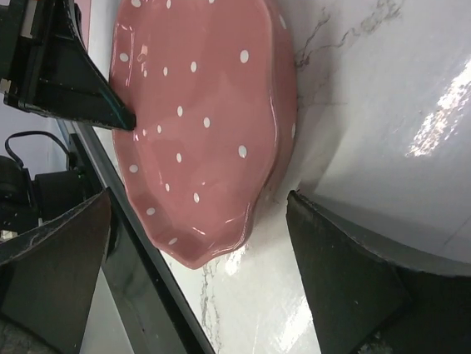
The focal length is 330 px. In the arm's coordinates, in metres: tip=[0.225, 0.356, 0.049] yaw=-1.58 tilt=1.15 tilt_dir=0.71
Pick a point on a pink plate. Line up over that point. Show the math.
Pink plate: pixel (201, 67)
Going straight down, the gripper lands at: (250, 191)
Offset right in the picture ≈ -0.041 m
Offset up in the picture ≈ 0.068 m
Picture right, in the arm's axes = (cos(yaw), sin(yaw)) = (cos(-1.58), sin(-1.58)) = (-0.009, -1.000)
Picture up, in the arm's axes = (-sin(yaw), cos(yaw)) = (1.000, -0.009)
Move = offset right × picture right + offset up × picture up = -0.041 × (-0.009, -1.000) + 0.068 × (1.000, -0.009) = (0.068, 0.040) m
Target = tip + move = (0.225, 0.356) + (0.068, 0.040) = (0.293, 0.396) m
Distance to move = √(0.068² + 0.040²) = 0.079 m
Lined up before moving (within 0.02 m)? 0.079 ≥ 0.02, so no
